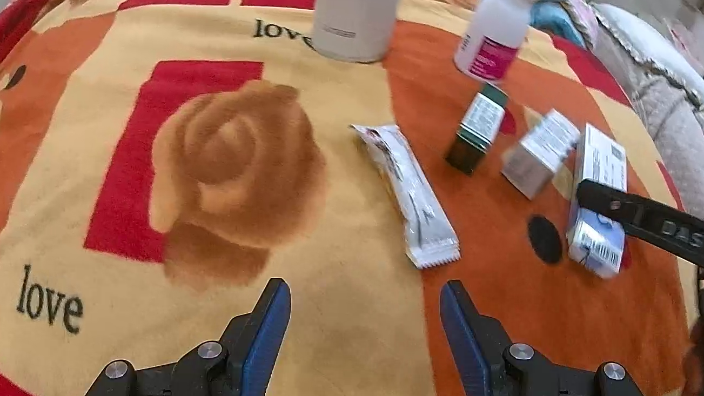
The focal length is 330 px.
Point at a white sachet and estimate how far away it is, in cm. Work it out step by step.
Position in the image: (407, 201)
Endpoints: (381, 126), (440, 265)
Span in the image = sqrt((440 - 381)**2 + (265 - 126)**2) = 151 px
Real span ~ 8.0 cm
Depth = focal length * real span / span in the image = 330 * 8.0 / 151 = 17.5 cm
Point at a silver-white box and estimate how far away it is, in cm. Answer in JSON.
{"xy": [542, 155], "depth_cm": 17.9}
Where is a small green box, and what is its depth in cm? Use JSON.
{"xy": [477, 131], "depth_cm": 18.5}
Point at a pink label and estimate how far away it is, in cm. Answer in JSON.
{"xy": [493, 59], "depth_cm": 23.7}
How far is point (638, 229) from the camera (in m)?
0.122
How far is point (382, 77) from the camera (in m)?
0.228
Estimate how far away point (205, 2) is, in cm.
25.3
